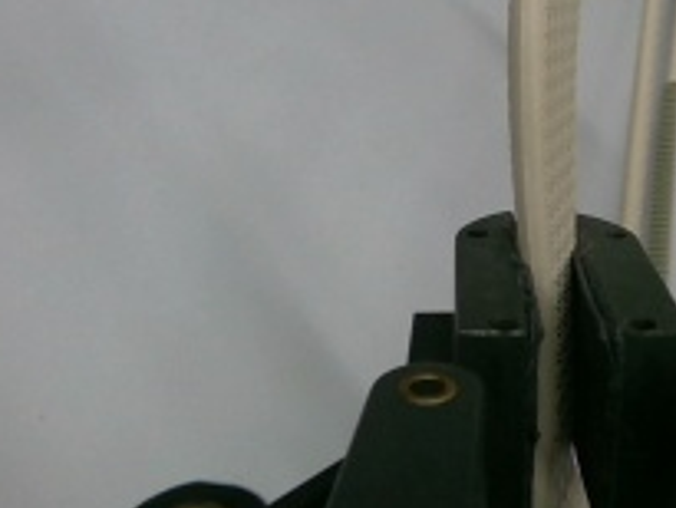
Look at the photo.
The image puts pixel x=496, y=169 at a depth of 20.2 cm.
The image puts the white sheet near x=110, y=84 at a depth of 20.6 cm.
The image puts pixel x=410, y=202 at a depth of 19.5 cm.
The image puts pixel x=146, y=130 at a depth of 20.0 cm.
